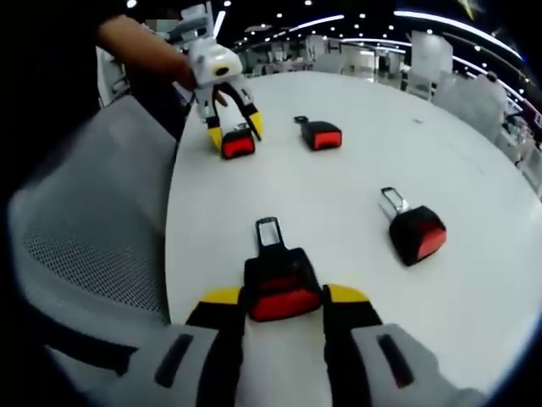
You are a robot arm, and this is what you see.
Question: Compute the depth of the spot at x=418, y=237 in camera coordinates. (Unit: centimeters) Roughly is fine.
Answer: 11 centimeters

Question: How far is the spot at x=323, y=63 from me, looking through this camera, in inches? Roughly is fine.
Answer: 49 inches

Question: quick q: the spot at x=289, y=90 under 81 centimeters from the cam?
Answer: yes

